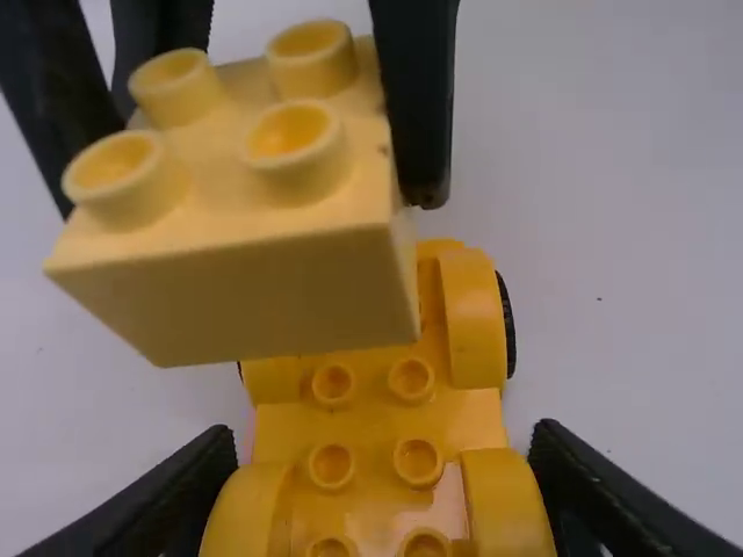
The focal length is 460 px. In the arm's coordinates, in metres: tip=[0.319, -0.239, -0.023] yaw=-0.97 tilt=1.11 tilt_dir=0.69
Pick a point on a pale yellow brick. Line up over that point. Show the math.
Pale yellow brick: at (238, 279)
Going straight down, the gripper lands at: (383, 447)
Gap right in the picture: about -0.003 m
Gap up in the picture: about -0.004 m
Picture right, in the arm's axes = (cos(yaw), sin(yaw)) = (cos(-0.97), sin(-0.97)) = (0.565, -0.825)
Picture up, in the arm's axes = (-sin(yaw), cos(yaw)) = (0.825, 0.565)
Move = gap right * picture right + gap up * picture up = -0.003 * (0.565, -0.825) + (-0.004) * (0.825, 0.565) = (-0.005, 0.000) m
New position = tip + move = (0.319, -0.239) + (-0.005, 0.000) = (0.314, -0.239) m
Distance to move = sqrt((-0.005)^2 + 0.000^2) = 0.005 m
Lined up to begin with (within 0.02 m)? 0.005 < 0.02, so yes
